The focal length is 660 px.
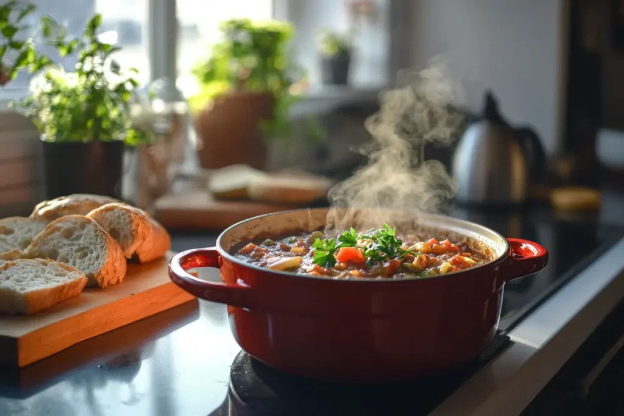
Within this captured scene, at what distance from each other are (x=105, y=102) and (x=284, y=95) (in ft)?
3.39

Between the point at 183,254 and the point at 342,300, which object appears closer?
the point at 342,300

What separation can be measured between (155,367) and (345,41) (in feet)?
7.39

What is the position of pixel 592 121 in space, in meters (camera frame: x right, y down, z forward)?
(1.20, -0.37, 2.85)

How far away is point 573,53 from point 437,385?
248 cm

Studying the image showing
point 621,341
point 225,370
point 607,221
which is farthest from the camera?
point 607,221

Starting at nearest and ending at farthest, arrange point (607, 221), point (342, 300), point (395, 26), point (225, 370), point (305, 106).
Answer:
point (342, 300) < point (225, 370) < point (607, 221) < point (305, 106) < point (395, 26)

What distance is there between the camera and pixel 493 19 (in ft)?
10.1

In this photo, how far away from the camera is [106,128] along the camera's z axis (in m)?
1.37

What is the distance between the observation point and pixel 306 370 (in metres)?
0.74

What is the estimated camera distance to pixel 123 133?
4.60 ft

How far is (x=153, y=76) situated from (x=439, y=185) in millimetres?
970

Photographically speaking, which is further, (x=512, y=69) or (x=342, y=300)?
(x=512, y=69)

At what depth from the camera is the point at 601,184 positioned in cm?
250

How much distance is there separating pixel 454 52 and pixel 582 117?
0.69 meters

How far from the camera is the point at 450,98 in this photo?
10.4 feet

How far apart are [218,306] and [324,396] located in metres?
0.37

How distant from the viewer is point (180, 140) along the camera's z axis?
5.93 feet

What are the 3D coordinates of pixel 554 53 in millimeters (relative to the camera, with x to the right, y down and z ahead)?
(1082, -690, 2955)

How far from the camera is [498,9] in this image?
3.06 m

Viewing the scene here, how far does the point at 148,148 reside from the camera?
161 cm

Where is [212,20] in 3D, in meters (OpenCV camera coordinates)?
(-0.36, -0.68, 2.42)

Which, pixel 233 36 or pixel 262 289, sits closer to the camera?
pixel 262 289
